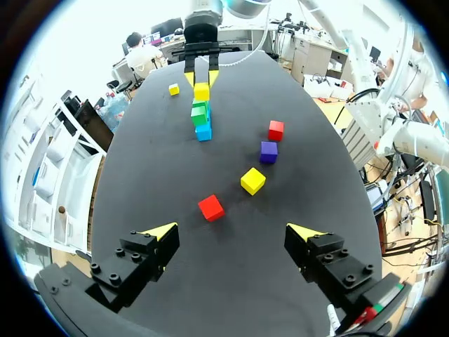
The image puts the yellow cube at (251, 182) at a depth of twenty-four centimetres.
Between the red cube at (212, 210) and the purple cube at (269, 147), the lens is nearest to the red cube.
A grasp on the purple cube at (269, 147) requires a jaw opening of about three centimetres.
